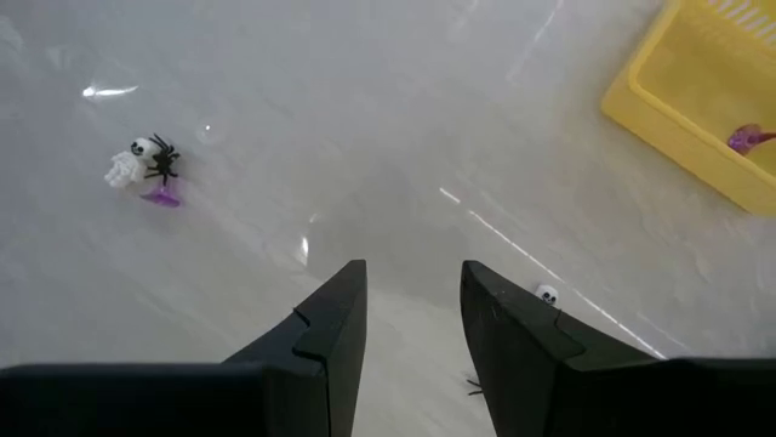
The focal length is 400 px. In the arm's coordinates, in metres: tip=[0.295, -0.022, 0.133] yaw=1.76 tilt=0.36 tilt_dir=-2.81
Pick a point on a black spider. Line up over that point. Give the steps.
Black spider: at (165, 157)
Where the gripper would land: (414, 246)
Offset right in the image ~ -0.154 m
Offset up in the image ~ 0.055 m
Image right, in the arm's axes = (cos(yaw), sin(yaw)) = (cos(1.76), sin(1.76)) = (-0.188, 0.982)
Image up, in the arm's axes = (-sin(yaw), cos(yaw)) = (-0.982, -0.188)
Move = offset right * image right + offset up * image up = -0.154 * (-0.188, 0.982) + 0.055 * (-0.982, -0.188) = (-0.025, -0.162) m
Goal = tip + move = (0.295, -0.022) + (-0.025, -0.162) = (0.270, -0.184) m
Length of the move = sqrt((-0.025)**2 + (-0.162)**2) = 0.164 m
Lined up before moving (within 0.02 m)? 0.164 >= 0.02, so no
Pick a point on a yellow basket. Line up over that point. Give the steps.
Yellow basket: at (694, 86)
Where the gripper would land: (414, 246)
Offset right in the image ~ 0.177 m
Offset up in the image ~ 0.102 m
Image right, in the arm's axes = (cos(yaw), sin(yaw)) = (cos(1.76), sin(1.76)) = (-0.188, 0.982)
Image up, in the arm's axes = (-sin(yaw), cos(yaw)) = (-0.982, -0.188)
Move = offset right * image right + offset up * image up = 0.177 * (-0.188, 0.982) + 0.102 * (-0.982, -0.188) = (-0.133, 0.155) m
Goal = tip + move = (0.295, -0.022) + (-0.133, 0.155) = (0.162, 0.133) m
Length of the move = sqrt((-0.133)**2 + 0.155**2) = 0.204 m
Lined up before moving (within 0.02 m)? 0.204 >= 0.02, so no
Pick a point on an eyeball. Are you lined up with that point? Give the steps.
Eyeball: at (143, 147)
Where the gripper would land: (414, 246)
Offset right in the image ~ -0.166 m
Offset up in the image ~ 0.060 m
Image right, in the arm's axes = (cos(yaw), sin(yaw)) = (cos(1.76), sin(1.76)) = (-0.188, 0.982)
Image up, in the arm's axes = (-sin(yaw), cos(yaw)) = (-0.982, -0.188)
Move = offset right * image right + offset up * image up = -0.166 * (-0.188, 0.982) + 0.060 * (-0.982, -0.188) = (-0.028, -0.174) m
Goal = tip + move = (0.295, -0.022) + (-0.028, -0.174) = (0.267, -0.196) m
Length of the move = sqrt((-0.028)**2 + (-0.174)**2) = 0.176 m
Lined up (within 0.02 m)? 0.176 >= 0.02, so no
